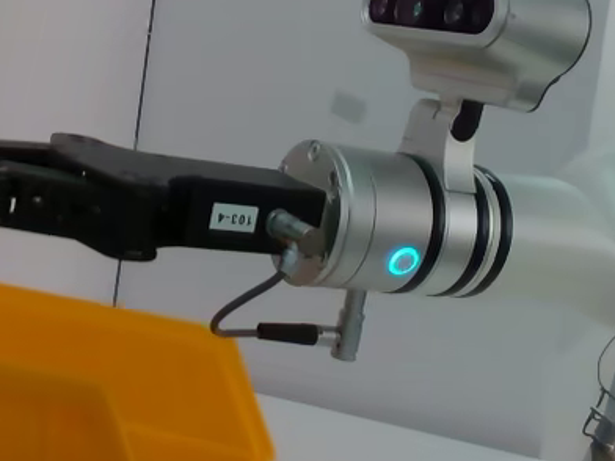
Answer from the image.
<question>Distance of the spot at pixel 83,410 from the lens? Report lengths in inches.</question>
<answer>Around 14.9 in.</answer>
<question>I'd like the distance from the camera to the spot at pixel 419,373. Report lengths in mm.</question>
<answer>About 807 mm.</answer>
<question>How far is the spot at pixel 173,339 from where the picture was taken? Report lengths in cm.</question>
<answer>That's 50.1 cm.</answer>
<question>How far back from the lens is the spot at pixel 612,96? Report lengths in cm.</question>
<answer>221.1 cm or so.</answer>
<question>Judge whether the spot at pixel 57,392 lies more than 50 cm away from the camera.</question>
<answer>no</answer>
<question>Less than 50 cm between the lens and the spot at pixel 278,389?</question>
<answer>no</answer>
